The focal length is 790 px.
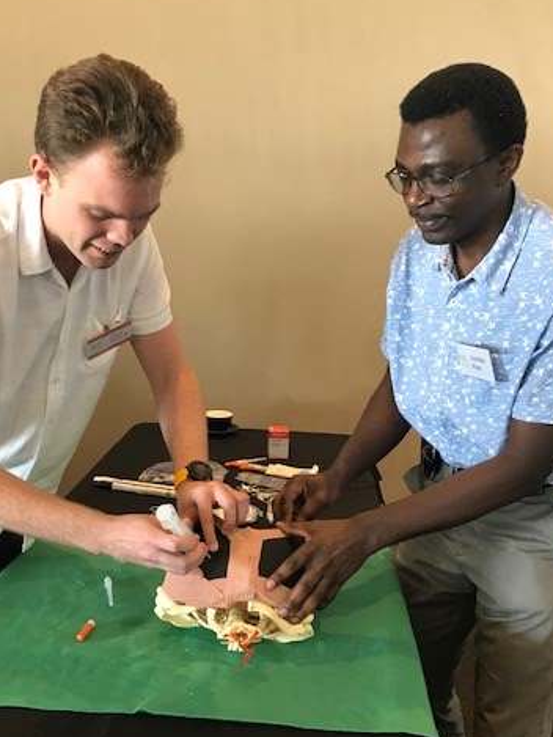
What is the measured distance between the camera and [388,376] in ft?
5.58

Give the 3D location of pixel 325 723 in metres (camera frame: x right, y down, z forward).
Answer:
(0.06, 0.45, 0.99)

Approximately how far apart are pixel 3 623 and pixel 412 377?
83cm

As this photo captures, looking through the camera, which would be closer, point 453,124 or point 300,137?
point 453,124

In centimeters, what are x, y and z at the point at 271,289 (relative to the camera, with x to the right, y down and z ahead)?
(-2, -28, 284)

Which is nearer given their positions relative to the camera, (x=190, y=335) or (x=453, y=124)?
(x=453, y=124)

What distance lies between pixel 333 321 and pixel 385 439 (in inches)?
47.0

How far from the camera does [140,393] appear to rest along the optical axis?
9.66 ft

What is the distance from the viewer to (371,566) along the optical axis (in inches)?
57.5

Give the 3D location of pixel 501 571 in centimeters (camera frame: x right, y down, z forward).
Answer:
(41, 37, 143)

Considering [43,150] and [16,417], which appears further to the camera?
[16,417]

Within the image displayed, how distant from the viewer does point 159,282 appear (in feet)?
5.43

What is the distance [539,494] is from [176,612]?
0.66 m

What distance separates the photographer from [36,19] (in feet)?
8.71

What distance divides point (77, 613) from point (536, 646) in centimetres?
81

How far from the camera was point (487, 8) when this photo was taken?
8.59ft

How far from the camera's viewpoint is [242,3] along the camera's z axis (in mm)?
2637

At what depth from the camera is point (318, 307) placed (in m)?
2.85

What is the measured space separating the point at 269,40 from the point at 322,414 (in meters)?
1.29

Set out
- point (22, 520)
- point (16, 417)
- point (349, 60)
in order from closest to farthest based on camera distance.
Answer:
1. point (22, 520)
2. point (16, 417)
3. point (349, 60)

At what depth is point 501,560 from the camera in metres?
1.43

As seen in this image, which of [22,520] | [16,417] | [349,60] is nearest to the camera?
[22,520]

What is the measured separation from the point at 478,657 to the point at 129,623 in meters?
0.70
